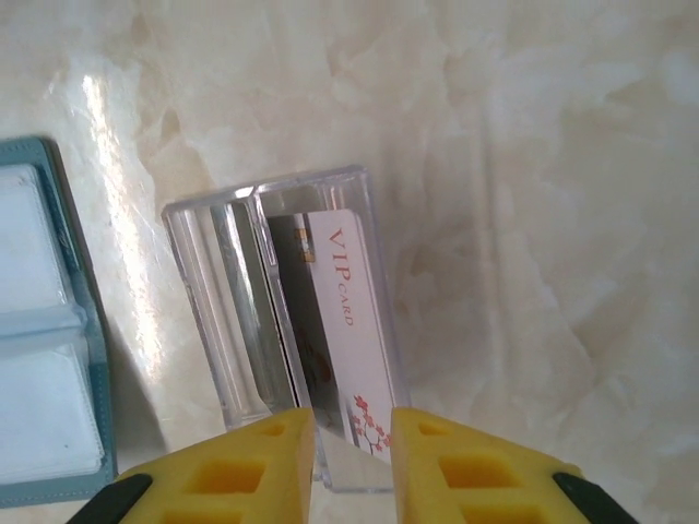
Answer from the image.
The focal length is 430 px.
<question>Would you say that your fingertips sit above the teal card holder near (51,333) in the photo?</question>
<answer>No.</answer>
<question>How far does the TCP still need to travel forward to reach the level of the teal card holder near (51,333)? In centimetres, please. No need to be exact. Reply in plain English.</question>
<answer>The teal card holder is 8 centimeters ahead.</answer>
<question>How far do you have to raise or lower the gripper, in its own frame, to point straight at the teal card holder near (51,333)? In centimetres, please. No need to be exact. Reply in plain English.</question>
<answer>It's 3 centimeters down.</answer>
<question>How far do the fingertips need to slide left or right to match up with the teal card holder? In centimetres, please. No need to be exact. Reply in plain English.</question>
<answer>Maybe 13 centimeters to the left.</answer>
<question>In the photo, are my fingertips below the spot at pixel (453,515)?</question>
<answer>No.</answer>
